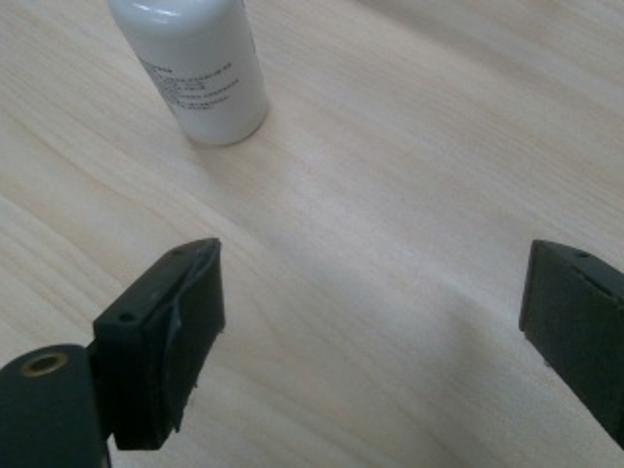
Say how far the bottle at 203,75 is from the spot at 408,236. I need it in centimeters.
7.2
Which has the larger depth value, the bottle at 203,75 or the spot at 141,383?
bottle at 203,75
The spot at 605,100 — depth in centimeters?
13.6
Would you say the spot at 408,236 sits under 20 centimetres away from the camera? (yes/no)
yes
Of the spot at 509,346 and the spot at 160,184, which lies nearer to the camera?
spot at 509,346
